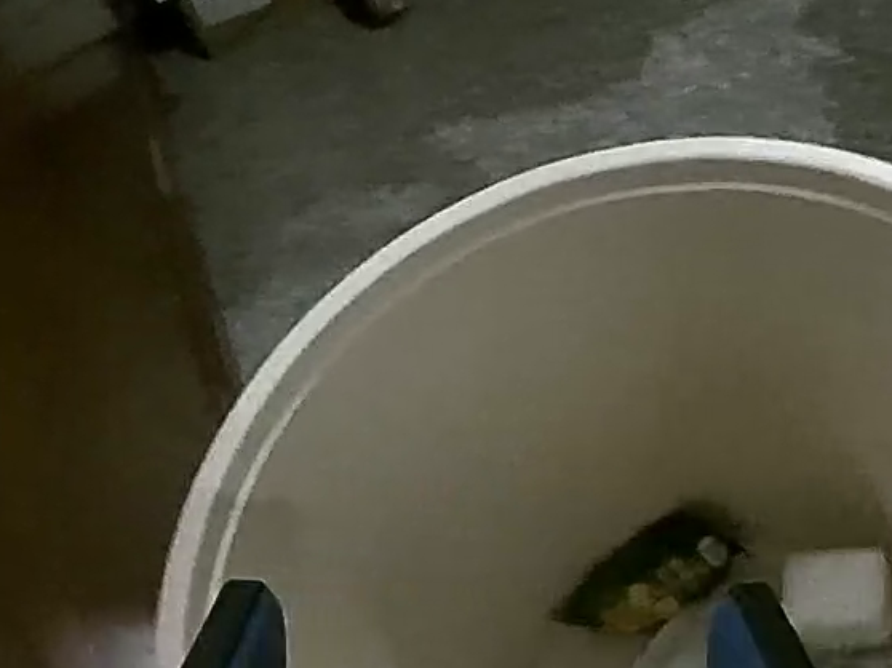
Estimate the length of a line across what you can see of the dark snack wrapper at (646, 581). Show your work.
Real size ≈ 8.8 cm
Edge pixels: (579, 628), (733, 521)
Size in pixels = √((733 - 579)² + (628 - 521)²) = 188 px
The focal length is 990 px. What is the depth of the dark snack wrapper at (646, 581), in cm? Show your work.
Depth = focal length × real size / size in pixels = 990 × 8.8 / 188 = 46.3 cm
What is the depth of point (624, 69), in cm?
86.0
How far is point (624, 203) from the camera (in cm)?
29.4
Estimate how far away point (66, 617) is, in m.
0.23
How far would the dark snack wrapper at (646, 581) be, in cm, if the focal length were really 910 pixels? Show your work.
Depth = focal length × real size / size in pixels = 910 × 8.8 / 188 = 42.6 cm
